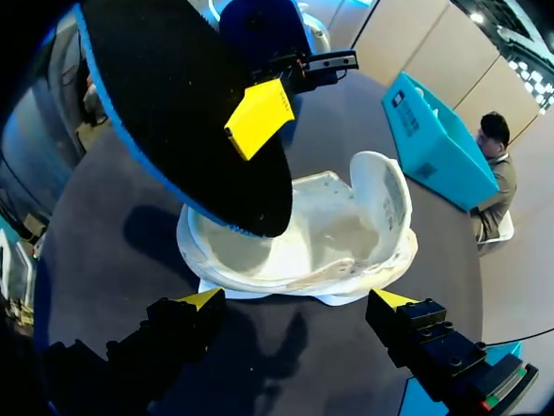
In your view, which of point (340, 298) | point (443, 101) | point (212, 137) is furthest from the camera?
point (443, 101)

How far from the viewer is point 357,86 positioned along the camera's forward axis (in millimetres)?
555

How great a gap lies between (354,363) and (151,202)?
0.34 m

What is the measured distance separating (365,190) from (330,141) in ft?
0.80

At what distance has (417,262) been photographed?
0.27 m

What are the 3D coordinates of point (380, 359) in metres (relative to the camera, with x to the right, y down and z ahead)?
(0.137, 0.207, 0.185)

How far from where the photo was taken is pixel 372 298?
9.3 centimetres

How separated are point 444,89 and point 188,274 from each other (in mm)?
2547

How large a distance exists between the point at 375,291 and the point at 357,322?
0.529 feet

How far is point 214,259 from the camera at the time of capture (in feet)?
0.40

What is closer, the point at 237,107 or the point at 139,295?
the point at 237,107

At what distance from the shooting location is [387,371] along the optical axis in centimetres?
17.5

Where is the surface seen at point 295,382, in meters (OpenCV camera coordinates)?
(0.015, 0.199, 0.161)

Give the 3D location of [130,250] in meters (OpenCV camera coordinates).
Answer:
(-0.186, 0.049, 0.195)

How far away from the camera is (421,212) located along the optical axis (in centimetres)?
32.9

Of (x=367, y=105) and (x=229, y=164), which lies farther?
(x=367, y=105)

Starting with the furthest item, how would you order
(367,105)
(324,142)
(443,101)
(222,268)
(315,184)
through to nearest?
1. (443,101)
2. (367,105)
3. (324,142)
4. (315,184)
5. (222,268)

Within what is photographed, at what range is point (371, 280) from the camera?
18.4 centimetres

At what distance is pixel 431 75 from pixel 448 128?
1576mm

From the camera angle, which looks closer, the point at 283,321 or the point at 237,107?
the point at 237,107

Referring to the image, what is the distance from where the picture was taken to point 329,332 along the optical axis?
0.20m

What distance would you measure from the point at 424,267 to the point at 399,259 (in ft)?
0.47

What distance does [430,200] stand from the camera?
0.35m
